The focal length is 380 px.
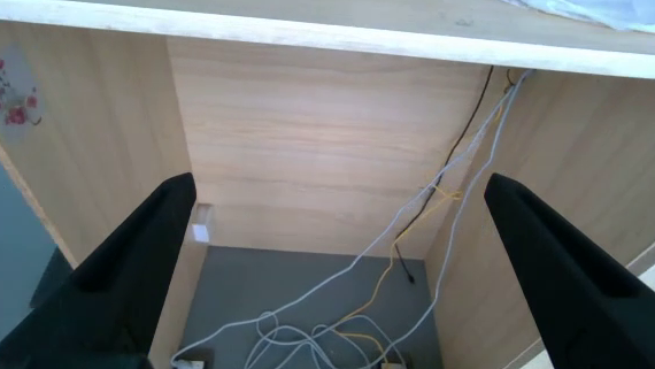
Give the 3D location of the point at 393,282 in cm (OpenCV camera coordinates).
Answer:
(21.5, 32.3, 126.5)

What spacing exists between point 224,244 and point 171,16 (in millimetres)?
1111

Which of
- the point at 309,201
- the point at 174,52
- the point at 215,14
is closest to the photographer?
the point at 215,14

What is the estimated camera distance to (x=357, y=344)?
3.683 feet

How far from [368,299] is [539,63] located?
1.049 metres

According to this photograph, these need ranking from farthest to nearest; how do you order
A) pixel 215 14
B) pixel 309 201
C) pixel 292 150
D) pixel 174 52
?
1. pixel 309 201
2. pixel 292 150
3. pixel 174 52
4. pixel 215 14

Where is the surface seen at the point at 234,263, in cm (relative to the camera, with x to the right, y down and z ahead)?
(-30.0, 26.4, 126.0)

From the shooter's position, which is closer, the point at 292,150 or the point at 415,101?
the point at 415,101

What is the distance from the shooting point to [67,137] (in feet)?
1.708

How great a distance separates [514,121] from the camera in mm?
864

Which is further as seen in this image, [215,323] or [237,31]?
[215,323]

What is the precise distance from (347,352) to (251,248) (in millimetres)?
455

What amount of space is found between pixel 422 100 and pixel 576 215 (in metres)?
0.403

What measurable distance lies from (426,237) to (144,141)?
87.0 centimetres

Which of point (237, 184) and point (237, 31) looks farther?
point (237, 184)

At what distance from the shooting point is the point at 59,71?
49.8 cm

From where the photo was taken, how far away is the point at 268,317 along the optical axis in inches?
45.32

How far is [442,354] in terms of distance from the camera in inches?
44.22

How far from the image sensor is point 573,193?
2.224ft

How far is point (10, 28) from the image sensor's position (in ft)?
1.376

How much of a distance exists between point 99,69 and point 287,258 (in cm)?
84.9

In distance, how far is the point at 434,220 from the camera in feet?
3.903

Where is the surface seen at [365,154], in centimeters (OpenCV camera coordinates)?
(10.1, -7.2, 103.2)
